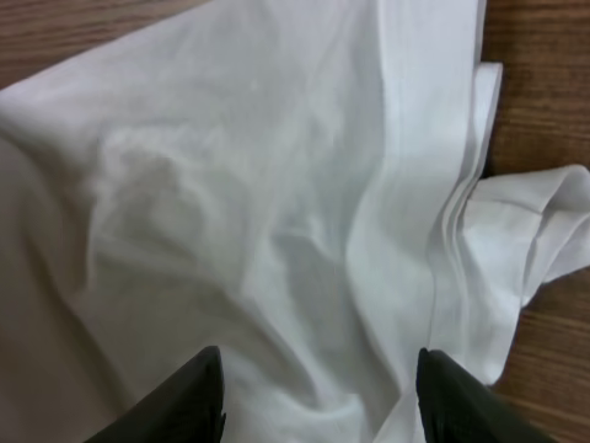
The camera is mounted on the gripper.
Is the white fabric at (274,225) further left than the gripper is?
Yes

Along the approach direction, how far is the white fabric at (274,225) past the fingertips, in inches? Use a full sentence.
Counting only the direction the gripper points, the white fabric at (274,225) is ahead of the jaw tips by 3.0 in.

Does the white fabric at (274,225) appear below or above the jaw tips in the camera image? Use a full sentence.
The white fabric at (274,225) appears above the jaw tips in the camera image.

